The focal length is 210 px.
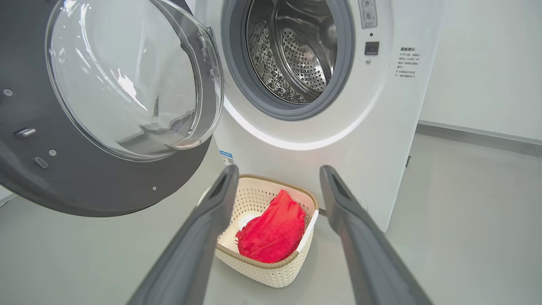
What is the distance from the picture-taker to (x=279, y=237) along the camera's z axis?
19.15 inches

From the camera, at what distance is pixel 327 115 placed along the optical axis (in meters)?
0.467

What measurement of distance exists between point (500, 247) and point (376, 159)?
0.418m

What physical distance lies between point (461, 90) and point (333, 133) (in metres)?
0.696

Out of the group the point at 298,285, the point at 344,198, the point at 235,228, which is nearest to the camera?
the point at 344,198

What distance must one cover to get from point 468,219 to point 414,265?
0.243m

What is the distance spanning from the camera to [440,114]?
0.854 meters

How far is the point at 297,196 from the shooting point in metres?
0.550

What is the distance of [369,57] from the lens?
0.360 meters

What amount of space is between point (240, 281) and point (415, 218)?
524 mm

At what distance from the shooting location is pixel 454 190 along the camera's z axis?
65.6 centimetres

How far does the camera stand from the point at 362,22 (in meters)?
0.339

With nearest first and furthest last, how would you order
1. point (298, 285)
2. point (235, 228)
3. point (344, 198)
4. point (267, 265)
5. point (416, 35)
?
point (344, 198) < point (416, 35) < point (267, 265) < point (298, 285) < point (235, 228)

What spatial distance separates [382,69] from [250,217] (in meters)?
0.507

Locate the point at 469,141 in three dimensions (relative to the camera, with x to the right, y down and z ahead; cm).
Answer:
(85.0, -12.2, 84.8)

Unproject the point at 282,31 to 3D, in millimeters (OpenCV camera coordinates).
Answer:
(45, -512, 761)

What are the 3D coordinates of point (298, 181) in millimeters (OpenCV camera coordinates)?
(84, 36, 612)

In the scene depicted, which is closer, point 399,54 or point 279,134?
point 399,54

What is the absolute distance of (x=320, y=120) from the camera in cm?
48.5

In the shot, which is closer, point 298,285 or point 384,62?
point 384,62

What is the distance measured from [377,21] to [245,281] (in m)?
0.600

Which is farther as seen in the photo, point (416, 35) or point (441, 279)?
point (441, 279)

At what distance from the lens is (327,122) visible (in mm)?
477
